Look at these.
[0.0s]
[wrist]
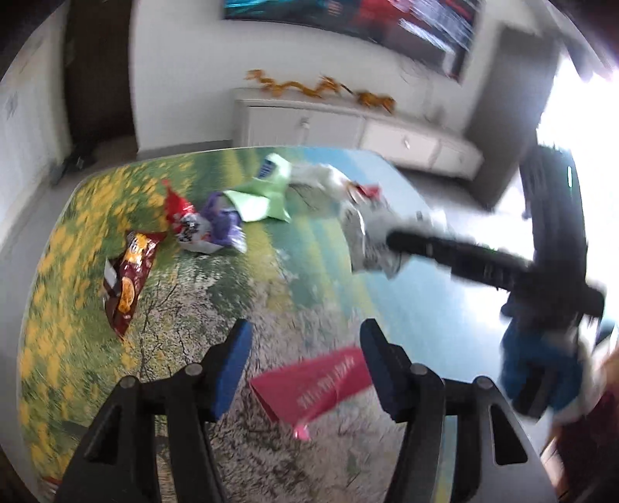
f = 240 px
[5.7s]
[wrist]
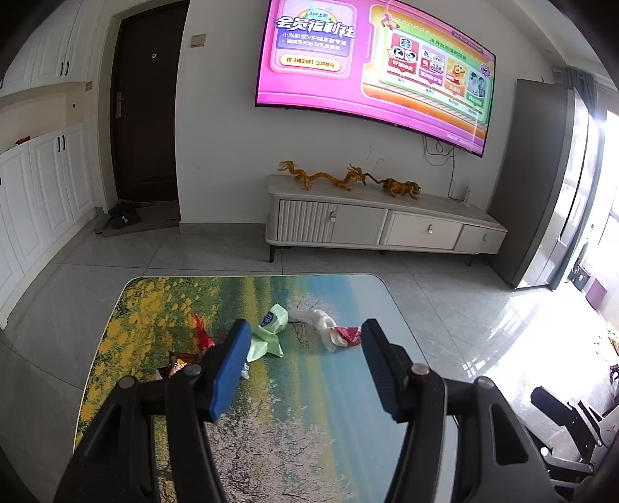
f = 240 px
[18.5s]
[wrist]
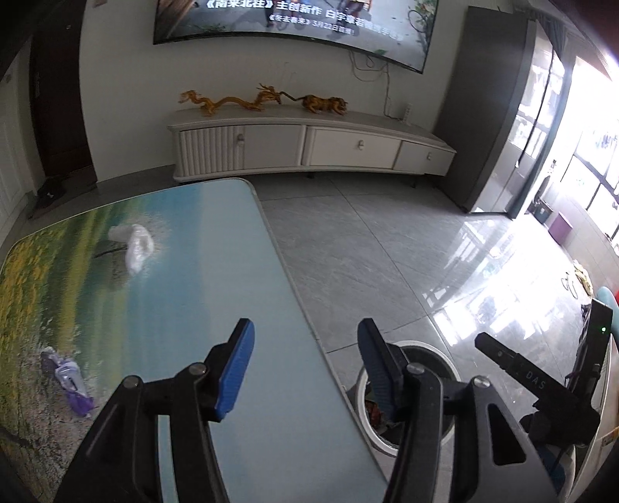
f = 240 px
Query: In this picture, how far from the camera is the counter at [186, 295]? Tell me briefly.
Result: The counter at [186, 295] sits about 8.9in away.
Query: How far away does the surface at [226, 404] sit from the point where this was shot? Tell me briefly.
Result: About 2.7in from the camera.
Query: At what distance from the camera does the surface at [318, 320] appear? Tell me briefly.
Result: Somewhere near 29.4in.
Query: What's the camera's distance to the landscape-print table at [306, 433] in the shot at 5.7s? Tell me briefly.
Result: Depth: 9.8in.
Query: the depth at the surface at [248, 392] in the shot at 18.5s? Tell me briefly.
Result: Around 6.8in.
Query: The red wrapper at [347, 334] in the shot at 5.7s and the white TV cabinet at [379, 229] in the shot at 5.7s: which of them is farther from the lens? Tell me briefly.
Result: The white TV cabinet sits farther back.
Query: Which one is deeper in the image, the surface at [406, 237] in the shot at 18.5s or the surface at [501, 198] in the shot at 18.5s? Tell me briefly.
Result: The surface at [501, 198] in the shot at 18.5s.
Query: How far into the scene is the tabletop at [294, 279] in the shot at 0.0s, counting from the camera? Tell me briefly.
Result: That's 8.3in.
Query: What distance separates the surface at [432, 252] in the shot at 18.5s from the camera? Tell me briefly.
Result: The surface at [432, 252] in the shot at 18.5s sits about 43.0in away.
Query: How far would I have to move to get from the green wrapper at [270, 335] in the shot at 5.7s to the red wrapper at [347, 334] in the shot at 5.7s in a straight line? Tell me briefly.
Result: About 4.6in, straight-line.
